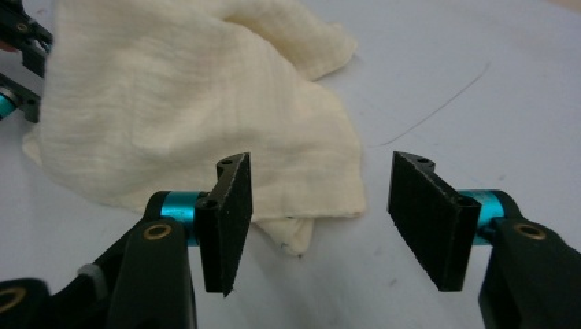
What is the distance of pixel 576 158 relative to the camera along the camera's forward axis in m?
0.165

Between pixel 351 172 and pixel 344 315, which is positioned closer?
pixel 344 315

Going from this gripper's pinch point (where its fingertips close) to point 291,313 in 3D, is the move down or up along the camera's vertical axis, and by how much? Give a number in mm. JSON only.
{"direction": "down", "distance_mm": 59}

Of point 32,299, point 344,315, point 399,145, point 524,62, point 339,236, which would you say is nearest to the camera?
point 32,299

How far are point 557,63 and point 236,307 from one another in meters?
0.263

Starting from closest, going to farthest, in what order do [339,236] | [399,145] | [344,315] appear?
[344,315] → [339,236] → [399,145]

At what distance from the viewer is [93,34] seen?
4.97 inches

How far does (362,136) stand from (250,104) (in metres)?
0.077

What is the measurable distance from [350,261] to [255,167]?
6.3 centimetres

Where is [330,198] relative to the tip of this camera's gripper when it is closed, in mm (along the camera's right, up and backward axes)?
(11, -10, -32)

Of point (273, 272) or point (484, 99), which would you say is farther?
point (484, 99)

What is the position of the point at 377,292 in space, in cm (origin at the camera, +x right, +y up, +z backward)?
(3.9, -5.8, -13.3)

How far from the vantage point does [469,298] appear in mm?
129

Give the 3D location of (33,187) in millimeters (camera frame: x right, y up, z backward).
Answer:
(-154, -14, -178)

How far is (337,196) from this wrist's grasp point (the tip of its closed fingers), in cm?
3.7

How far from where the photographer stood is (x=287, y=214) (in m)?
0.140

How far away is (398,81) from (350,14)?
0.094 m

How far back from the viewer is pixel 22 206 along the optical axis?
0.171 metres

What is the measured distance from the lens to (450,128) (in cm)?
18.3

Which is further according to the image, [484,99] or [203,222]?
[484,99]

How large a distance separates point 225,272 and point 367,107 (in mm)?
155

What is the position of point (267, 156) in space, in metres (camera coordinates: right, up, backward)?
(-0.011, 0.003, -0.145)

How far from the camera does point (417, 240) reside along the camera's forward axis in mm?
87

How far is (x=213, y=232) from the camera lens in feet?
0.228

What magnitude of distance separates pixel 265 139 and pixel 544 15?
0.263 meters

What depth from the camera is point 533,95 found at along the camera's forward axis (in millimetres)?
194

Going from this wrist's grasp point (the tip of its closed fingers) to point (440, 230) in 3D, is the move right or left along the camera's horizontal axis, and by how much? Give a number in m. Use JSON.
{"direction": "right", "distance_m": 0.030}
